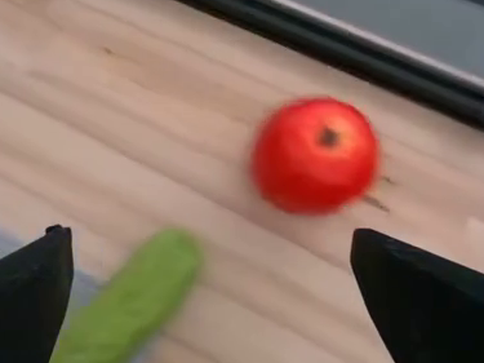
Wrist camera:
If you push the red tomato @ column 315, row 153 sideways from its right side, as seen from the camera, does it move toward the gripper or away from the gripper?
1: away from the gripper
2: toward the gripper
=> 2
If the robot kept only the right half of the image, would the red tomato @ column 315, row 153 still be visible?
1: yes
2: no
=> 1
